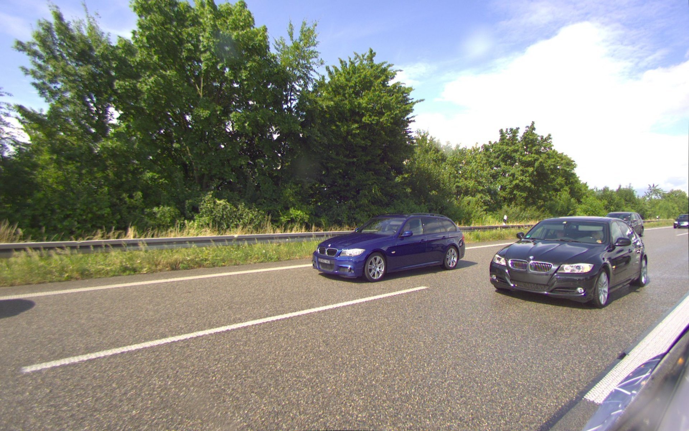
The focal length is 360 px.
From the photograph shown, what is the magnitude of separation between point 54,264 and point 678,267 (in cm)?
1580

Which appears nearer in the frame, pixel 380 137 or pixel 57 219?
pixel 57 219

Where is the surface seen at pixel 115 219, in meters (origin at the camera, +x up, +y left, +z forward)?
(-0.27, 7.39, 11.74)

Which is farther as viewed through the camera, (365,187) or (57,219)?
(365,187)

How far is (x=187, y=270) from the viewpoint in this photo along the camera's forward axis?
8911mm

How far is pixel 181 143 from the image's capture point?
1383 cm

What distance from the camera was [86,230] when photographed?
10.6 meters

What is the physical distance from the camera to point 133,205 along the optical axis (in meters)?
12.3

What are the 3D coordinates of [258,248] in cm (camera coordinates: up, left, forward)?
(-111, 252, 1102)

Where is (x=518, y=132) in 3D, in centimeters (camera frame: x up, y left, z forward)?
(701, -1659, 3306)

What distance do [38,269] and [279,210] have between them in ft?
28.4

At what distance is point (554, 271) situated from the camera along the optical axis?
570 centimetres

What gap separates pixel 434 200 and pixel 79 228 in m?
17.6

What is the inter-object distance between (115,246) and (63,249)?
1031 mm

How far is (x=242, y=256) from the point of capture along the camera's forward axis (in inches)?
407

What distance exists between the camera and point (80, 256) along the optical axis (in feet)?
26.8

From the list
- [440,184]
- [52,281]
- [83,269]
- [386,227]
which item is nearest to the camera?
[52,281]

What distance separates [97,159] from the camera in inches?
457

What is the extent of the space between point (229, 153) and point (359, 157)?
21.4 feet

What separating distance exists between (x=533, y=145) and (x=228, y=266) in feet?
95.8

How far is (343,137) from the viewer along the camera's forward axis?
18.5 m

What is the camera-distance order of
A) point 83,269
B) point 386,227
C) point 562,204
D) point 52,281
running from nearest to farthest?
point 52,281, point 83,269, point 386,227, point 562,204
